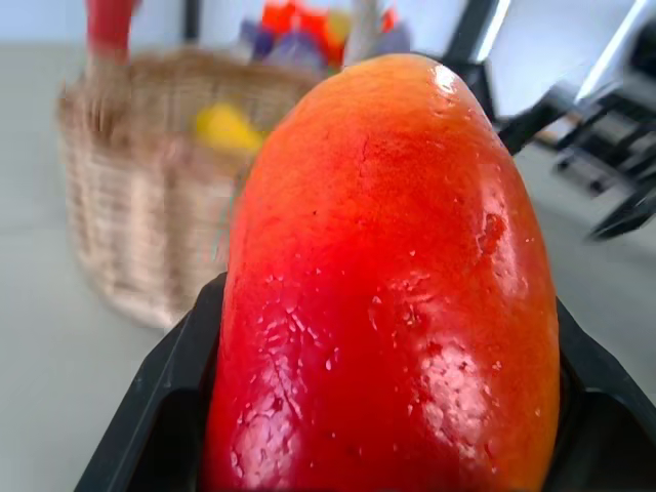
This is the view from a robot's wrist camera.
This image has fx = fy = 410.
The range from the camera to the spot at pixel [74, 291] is 22.2cm.
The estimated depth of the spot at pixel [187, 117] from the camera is 29.1cm.
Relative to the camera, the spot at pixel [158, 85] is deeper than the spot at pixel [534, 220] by 20.4cm.
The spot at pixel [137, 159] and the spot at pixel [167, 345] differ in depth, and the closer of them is the spot at pixel [167, 345].
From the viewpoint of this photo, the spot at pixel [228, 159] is 16.0cm away.
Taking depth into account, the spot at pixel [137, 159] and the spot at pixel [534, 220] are 14.9cm apart.
